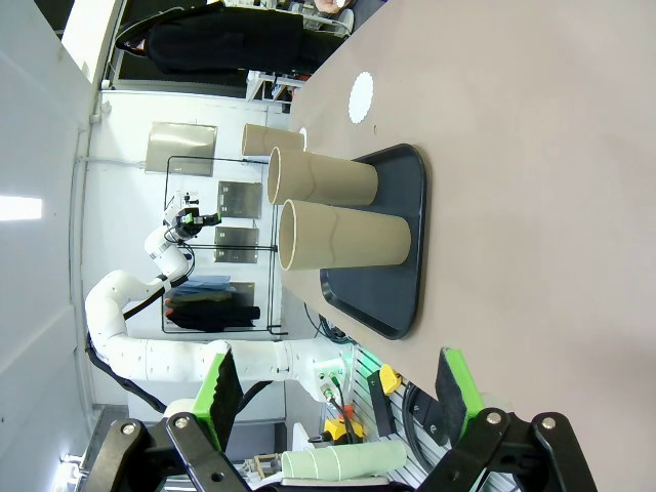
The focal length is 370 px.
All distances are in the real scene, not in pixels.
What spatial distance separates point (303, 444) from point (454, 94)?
3.685ft

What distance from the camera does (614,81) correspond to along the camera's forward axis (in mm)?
203

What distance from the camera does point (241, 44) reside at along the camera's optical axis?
6.521 ft

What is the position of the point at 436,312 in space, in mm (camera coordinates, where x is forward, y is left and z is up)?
(422, -124, -67)

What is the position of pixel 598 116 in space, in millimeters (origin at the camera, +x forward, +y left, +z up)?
(223, -209, 108)

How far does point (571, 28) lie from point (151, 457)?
393 millimetres

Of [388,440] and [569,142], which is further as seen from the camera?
[388,440]

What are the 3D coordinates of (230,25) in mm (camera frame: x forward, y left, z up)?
(1905, 609, 1392)

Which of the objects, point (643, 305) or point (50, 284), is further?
point (50, 284)

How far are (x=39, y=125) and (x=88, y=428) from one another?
11.861 feet

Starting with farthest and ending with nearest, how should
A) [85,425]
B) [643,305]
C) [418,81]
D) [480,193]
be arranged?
[85,425] → [418,81] → [480,193] → [643,305]

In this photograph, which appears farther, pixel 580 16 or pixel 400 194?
pixel 400 194

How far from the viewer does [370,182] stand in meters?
0.560

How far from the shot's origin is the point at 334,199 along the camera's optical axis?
0.555m

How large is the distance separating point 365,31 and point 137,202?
3.938m

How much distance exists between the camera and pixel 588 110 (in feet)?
0.757

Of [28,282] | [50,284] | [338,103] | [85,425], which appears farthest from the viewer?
[85,425]

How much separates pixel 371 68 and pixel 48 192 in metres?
3.468

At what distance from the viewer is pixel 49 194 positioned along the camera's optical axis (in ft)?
9.067

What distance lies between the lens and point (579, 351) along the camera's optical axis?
241 millimetres

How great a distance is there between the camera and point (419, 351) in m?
0.450

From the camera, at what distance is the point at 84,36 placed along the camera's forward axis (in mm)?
3012

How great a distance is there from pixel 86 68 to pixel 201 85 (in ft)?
4.765
